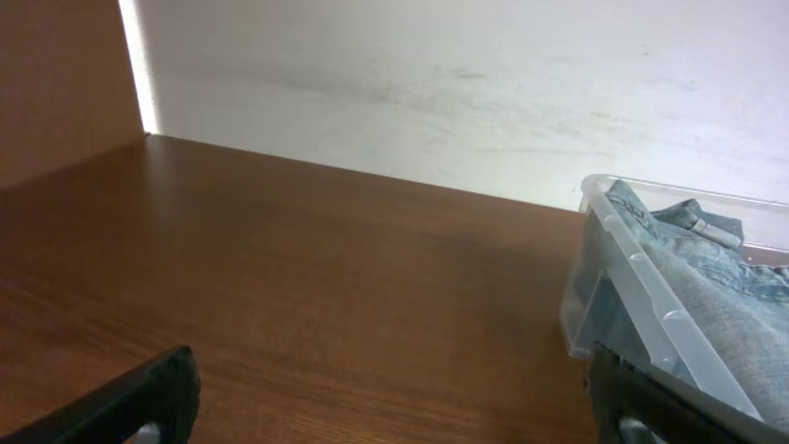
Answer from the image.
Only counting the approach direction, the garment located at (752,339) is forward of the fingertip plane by 7.8 cm.
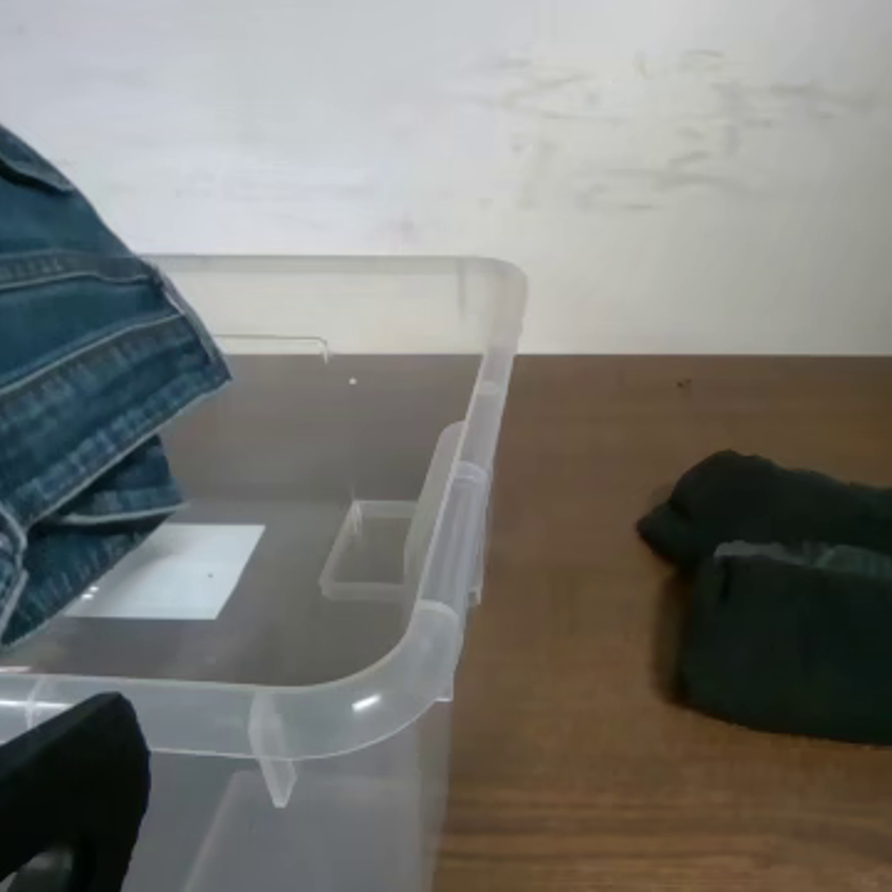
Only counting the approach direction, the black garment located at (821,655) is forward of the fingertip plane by 17.4 cm.
